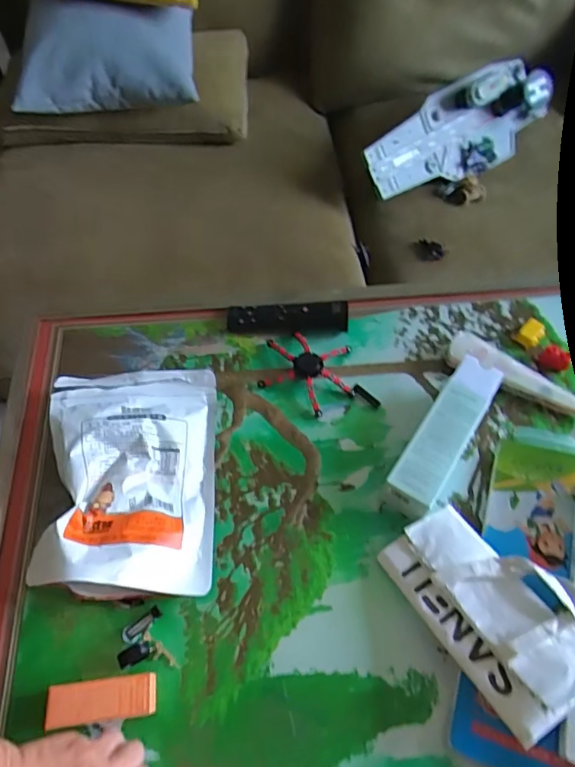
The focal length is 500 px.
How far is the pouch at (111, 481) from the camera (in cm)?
50.4
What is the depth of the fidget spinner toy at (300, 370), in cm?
59.6
